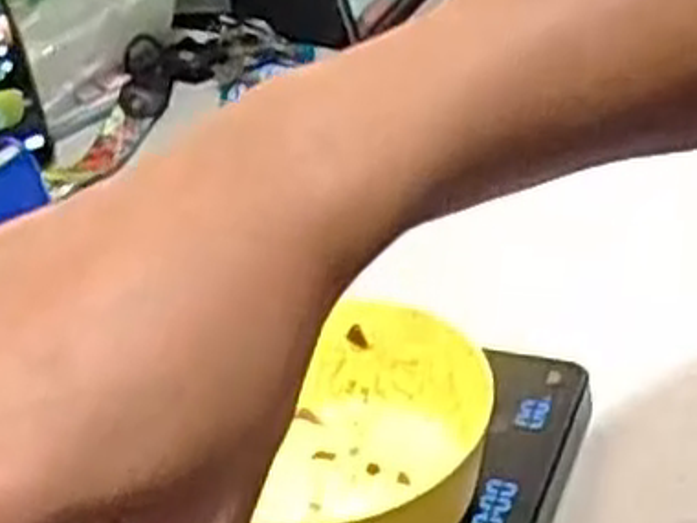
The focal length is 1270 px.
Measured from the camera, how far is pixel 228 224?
256mm

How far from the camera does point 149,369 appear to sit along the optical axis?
0.788 feet

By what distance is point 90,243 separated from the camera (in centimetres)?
25.6

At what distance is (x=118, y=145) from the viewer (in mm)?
767

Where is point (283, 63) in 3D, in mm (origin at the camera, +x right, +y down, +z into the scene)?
(-43, -130, 837)

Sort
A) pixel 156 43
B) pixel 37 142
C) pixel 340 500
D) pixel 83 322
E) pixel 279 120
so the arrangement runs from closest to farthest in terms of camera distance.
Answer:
pixel 83 322, pixel 279 120, pixel 340 500, pixel 37 142, pixel 156 43

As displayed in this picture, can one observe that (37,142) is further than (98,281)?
Yes

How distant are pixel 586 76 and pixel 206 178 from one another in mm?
94

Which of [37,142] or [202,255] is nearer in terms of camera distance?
[202,255]

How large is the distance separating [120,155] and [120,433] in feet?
1.780

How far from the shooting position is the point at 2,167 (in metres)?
0.577

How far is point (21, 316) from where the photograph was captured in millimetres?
246

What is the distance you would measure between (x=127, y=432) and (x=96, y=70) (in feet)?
1.986

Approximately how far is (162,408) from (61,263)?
38 millimetres

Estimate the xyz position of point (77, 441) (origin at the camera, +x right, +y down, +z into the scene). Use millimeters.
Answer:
(-48, 32, 233)

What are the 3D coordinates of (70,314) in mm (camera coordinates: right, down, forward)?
(-53, 10, 245)

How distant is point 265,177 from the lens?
0.854 ft

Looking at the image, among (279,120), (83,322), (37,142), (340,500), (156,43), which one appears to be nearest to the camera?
(83,322)

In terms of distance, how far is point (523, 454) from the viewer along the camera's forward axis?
0.495 m

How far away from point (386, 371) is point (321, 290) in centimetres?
25.7

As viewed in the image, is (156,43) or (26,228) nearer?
(26,228)

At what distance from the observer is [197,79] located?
83.8cm

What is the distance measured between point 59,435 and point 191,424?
0.082 ft
